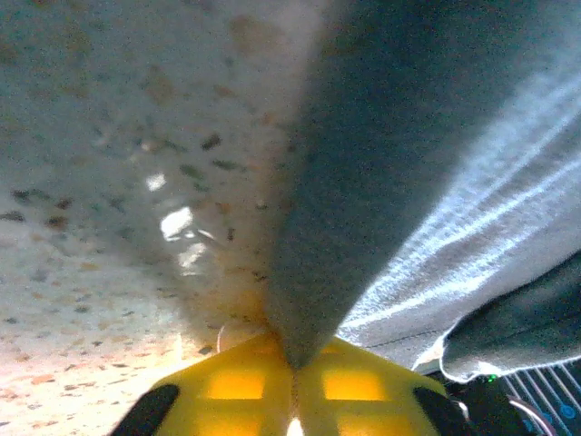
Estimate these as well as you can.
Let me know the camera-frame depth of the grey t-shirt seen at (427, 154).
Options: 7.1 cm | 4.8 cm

4.8 cm

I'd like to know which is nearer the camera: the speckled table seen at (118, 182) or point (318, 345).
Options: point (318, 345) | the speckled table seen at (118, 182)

the speckled table seen at (118, 182)

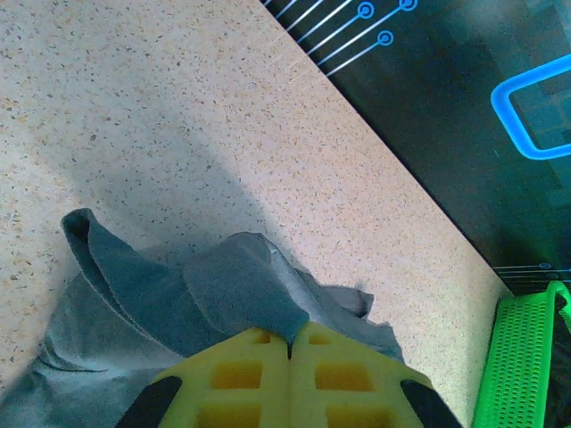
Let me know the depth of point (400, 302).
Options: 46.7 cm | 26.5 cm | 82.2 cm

46.7 cm

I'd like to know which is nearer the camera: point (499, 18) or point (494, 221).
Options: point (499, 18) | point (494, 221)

point (499, 18)

